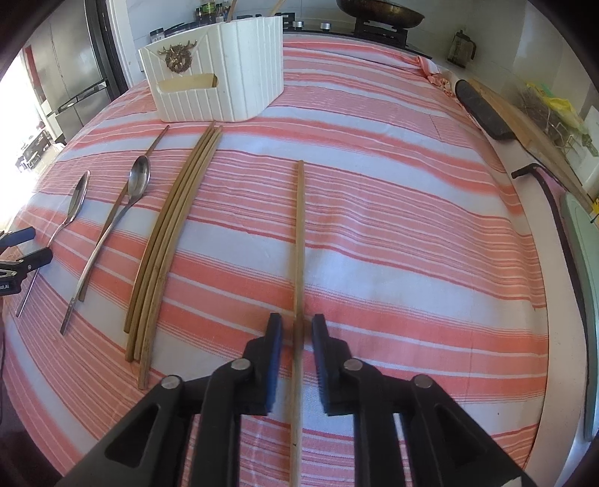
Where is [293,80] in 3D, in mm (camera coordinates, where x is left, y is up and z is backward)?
(3, 286, -289)

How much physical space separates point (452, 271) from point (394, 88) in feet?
1.163

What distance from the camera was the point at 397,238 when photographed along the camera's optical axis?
0.152m

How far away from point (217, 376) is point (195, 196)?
0.148 metres

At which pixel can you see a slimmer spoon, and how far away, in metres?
(123,210), 0.165 metres

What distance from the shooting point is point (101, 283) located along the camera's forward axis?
0.133 metres

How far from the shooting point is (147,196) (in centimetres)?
17.2

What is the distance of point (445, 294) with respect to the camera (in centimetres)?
13.1

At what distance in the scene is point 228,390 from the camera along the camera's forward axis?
0.062 m

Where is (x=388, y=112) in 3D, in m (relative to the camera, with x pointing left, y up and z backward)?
(-0.123, 0.193, -0.241)

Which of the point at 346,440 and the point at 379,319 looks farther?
the point at 379,319

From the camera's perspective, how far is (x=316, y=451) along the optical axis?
9.1cm

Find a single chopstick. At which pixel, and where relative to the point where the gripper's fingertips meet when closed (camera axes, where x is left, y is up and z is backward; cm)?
(300, 232), offset (-0.2, 5.4, -2.5)

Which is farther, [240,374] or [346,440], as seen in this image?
[346,440]

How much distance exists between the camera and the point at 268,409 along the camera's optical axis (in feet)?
0.207

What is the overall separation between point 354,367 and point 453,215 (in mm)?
165

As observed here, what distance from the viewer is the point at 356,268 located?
0.466ft

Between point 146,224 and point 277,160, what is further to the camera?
point 277,160

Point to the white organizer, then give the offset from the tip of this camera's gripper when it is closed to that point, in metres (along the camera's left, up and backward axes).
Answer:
(221, 82), offset (0.078, 0.219, -0.050)
